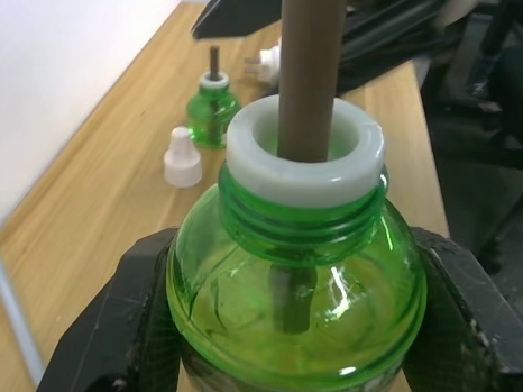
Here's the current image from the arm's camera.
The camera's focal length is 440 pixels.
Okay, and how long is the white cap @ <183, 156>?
Maybe 4.2 centimetres.

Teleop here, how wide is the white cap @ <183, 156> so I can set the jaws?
2.5 centimetres or so.

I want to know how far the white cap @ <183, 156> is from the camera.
It's about 29.1 centimetres away.

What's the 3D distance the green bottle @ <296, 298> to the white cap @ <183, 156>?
I'd say 23.5 centimetres.

